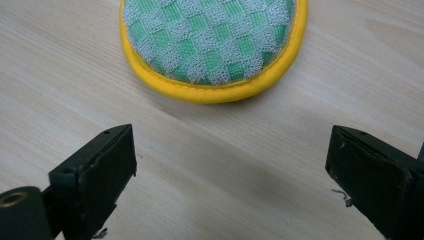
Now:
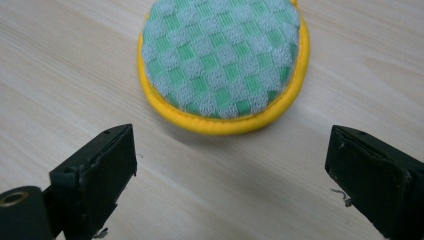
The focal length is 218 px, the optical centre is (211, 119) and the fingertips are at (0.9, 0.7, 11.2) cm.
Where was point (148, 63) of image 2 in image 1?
[130, 26]
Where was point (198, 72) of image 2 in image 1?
[185, 34]
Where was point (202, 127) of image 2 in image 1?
[191, 95]
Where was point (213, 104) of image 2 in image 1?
[202, 68]
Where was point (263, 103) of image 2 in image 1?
[257, 66]
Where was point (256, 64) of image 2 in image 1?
[249, 23]
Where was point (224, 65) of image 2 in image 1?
[214, 26]
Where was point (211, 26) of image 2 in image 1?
out of view
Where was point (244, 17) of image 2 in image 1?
out of view
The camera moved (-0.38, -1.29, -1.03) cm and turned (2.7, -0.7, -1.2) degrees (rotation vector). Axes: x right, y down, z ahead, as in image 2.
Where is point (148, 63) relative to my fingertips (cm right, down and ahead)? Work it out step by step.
In image 1: (130, 26)
Lens distortion: small
Corrected for the turn = (130, 26) rotated by (-2.7, 0.7, 1.2) degrees = (136, 37)
Disparity in y = 37 - 63 = -26 px
Pixels from centre = 37 - 119 = -82 px
Depth = (focal length · move down - pixels from centre · move ahead) / disparity = (218 · (-1.29) - (-82) · (-1.03)) / (-26) = (-281.22 - 84.46) / (-26) = -365.68 / (-26) = 14.1 cm
Right of the camera = (x - centre x) · depth / focal length = (148 - 211) · 14.1 / 218 = -4.1 cm
Down from the camera = (y - centre y) · depth / focal length = (63 - 119) · 14.1 / 218 = -3.6 cm
Offset = (right, down, depth) - fingertips = (-4.1, -3.6, 14.1) - (0.9, 0.7, 11.2) = (-5.0, -4.3, 2.9) cm
Would the fingertips close on that exact spot? no
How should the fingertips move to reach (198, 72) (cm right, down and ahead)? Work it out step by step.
In image 1: (185, 34)
Lens distortion: small
Corrected for the turn = (185, 34) rotated by (-2.7, 0.7, 1.2) degrees = (190, 45)
Disparity in y = 45 - 72 = -27 px
Pixels from centre = 45 - 119 = -74 px
Depth = (focal length · move down - pixels from centre · move ahead) / disparity = (218 · (-1.29) - (-74) · (-1.03)) / (-27) = (-281.22 - 76.22) / (-27) = -357.44 / (-27) = 13.2 cm
Right of the camera = (x - centre x) · depth / focal length = (198 - 211) · 13.2 / 218 = -0.8 cm
Down from the camera = (y - centre y) · depth / focal length = (72 - 119) · 13.2 / 218 = -2.8 cm
Offset = (right, down, depth) - fingertips = (-0.8, -2.8, 13.2) - (0.9, 0.7, 11.2) = (-1.7, -3.5, 2.0) cm
Would the fingertips close on that exact spot? no
